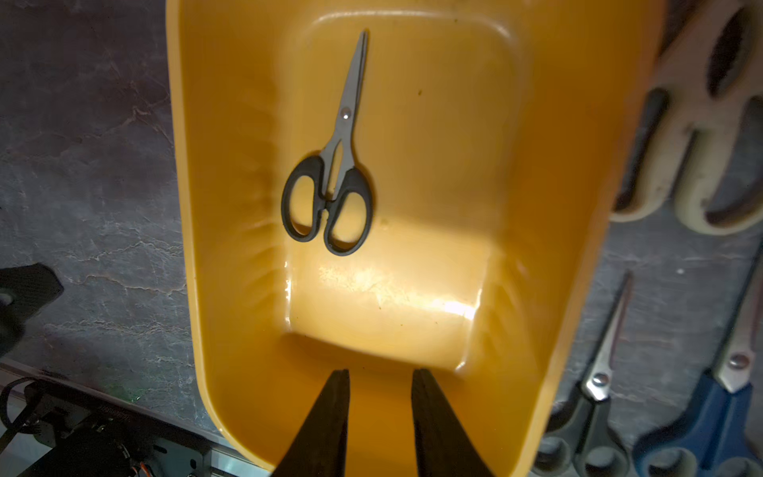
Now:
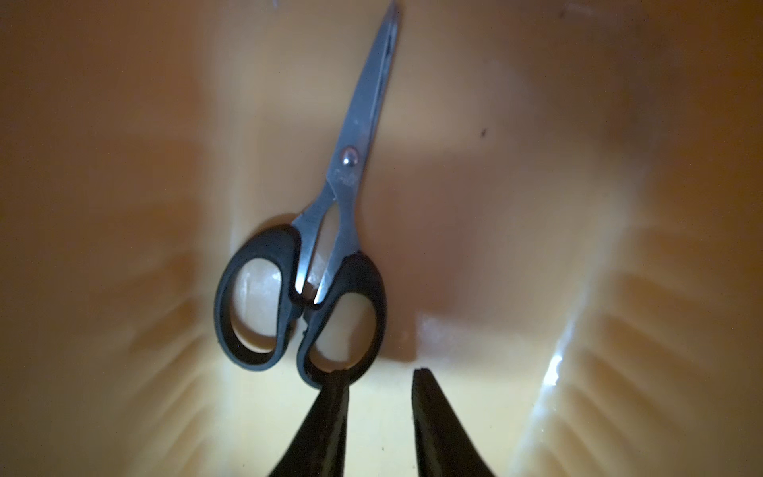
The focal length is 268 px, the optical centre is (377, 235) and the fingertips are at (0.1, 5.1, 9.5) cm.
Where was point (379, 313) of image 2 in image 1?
[367, 206]
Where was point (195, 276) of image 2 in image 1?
[271, 186]
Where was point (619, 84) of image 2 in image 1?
[499, 55]
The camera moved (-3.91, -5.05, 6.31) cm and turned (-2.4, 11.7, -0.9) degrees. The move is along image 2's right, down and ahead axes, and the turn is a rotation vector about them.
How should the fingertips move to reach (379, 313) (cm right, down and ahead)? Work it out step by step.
Match in image 1: (367, 206)
Lens distortion: small
Corrected for the turn = (367, 206) rotated by (2.4, -11.7, 0.9) degrees = (311, 193)
Parallax in y = 193 − 313 = -120 px
Pixels from centre = 193 − 235 = -42 px
Depth = (focal length × move down − pixels from centre × move ahead) / parallax = (268 × (-5.05) − (-42) × 6.31) / (-120) = (-1353.4 − (-265.02)) / (-120) = -1088.38 / (-120) = 9.1 cm
Right of the camera ≈ 0.1 cm
Down from the camera ≈ 2.4 cm
Offset = (right, down, depth) − fingertips = (0.1, 2.4, 9.1) − (0.1, 5.1, 9.5) = (0.0, -2.7, -0.4) cm
If I closed now, would that point be between the fingertips? no
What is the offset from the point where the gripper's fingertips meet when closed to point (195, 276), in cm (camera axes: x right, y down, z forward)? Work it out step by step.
Match in image 1: (271, 186)
Lens distortion: small, but non-square pixels can throw off triangulation
Depth ≈ 8.7 cm
Right of the camera = (x − centre x) × depth / focal length = (195 − 377) × 8.7 / 268 = -5.9 cm
Down from the camera = (y − centre y) × depth / focal length = (276 − 235) × 8.7 / 268 = 1.3 cm
Offset = (right, down, depth) − fingertips = (-5.9, 1.3, 8.7) − (0.1, 5.1, 9.5) = (-6.0, -3.8, -0.8) cm
If I closed now, would that point be between the fingertips? no
